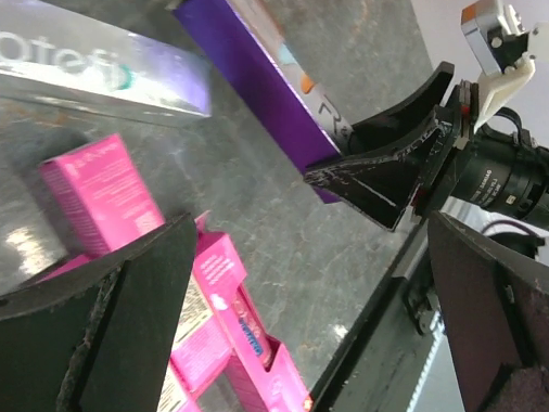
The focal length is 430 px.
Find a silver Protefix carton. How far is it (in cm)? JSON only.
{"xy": [35, 51], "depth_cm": 21.0}
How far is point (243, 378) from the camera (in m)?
0.298
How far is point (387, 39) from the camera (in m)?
0.622
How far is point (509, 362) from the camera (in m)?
0.085
